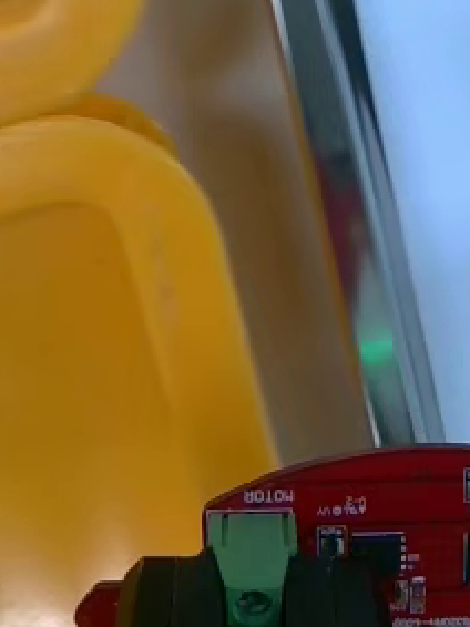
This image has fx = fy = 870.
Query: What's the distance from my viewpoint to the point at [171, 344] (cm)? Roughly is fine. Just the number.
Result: 16
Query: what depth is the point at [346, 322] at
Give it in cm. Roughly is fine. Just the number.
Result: 20
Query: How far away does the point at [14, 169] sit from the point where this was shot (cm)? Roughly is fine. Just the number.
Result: 14
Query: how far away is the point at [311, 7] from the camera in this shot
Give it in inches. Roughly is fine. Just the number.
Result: 7
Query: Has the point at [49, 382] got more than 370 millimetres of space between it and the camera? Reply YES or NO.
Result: NO
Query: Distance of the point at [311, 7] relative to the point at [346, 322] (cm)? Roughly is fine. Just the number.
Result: 7
